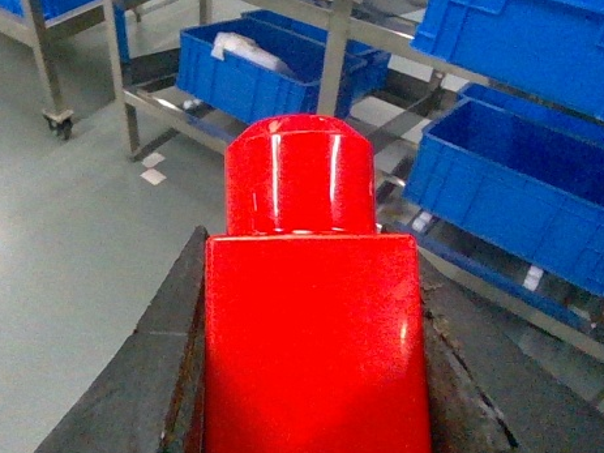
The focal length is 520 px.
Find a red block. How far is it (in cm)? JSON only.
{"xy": [312, 327], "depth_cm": 7.3}
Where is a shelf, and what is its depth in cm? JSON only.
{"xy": [345, 13], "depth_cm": 89.0}
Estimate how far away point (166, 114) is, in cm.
140.8
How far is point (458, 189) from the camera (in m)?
1.07
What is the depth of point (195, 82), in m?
1.44
